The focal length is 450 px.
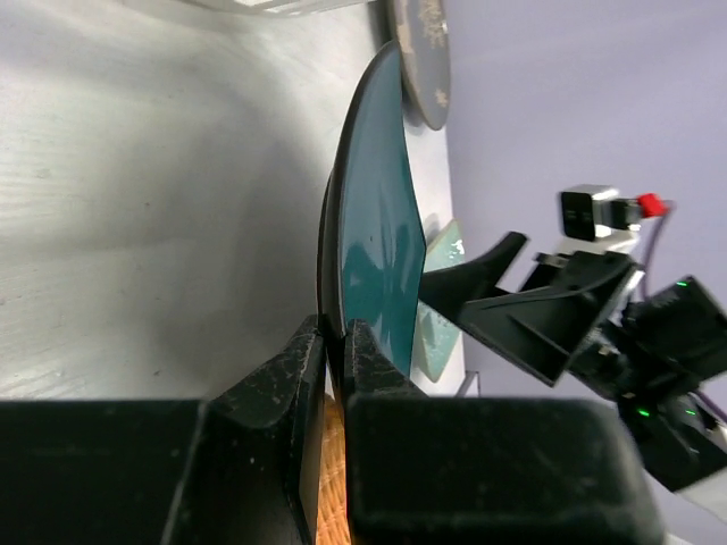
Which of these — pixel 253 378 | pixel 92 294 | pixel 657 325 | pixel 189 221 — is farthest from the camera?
pixel 657 325

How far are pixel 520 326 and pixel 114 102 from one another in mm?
250

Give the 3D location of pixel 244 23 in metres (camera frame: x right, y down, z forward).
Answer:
(-0.060, -0.139, 0.242)

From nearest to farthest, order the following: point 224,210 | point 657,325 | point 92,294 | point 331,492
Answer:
point 92,294
point 224,210
point 331,492
point 657,325

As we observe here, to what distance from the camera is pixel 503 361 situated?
74.6cm

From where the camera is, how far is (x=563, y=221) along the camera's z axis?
37.2 cm

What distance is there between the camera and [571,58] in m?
0.617

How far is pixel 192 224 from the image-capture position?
0.667 ft

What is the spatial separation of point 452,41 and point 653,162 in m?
0.337

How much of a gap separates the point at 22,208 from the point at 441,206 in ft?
1.717

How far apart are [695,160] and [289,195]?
0.589 meters

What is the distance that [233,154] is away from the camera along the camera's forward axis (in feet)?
0.756

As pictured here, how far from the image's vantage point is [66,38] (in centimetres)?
15.4

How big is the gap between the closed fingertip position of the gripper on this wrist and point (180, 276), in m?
0.087

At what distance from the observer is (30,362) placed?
0.140 m

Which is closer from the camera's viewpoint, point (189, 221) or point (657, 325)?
point (189, 221)

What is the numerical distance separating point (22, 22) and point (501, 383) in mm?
757

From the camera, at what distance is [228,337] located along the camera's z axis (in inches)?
8.79

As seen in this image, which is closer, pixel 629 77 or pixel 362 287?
pixel 362 287

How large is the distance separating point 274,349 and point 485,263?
0.678 ft

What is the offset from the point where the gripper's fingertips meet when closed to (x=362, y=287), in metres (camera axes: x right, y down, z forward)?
(0.008, -0.013, 0.015)

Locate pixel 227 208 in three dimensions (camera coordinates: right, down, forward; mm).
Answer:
(-64, -35, 226)

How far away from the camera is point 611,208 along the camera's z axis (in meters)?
0.341

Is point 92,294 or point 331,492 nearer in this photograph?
point 92,294

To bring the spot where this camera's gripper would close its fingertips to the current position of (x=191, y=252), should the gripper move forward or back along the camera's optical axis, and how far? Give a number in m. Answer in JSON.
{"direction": "forward", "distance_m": 0.053}

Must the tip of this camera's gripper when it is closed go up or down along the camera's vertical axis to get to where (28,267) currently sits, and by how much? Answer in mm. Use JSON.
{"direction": "up", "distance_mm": 20}

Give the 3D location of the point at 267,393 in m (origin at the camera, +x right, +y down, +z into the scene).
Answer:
(-0.016, 0.022, 0.083)
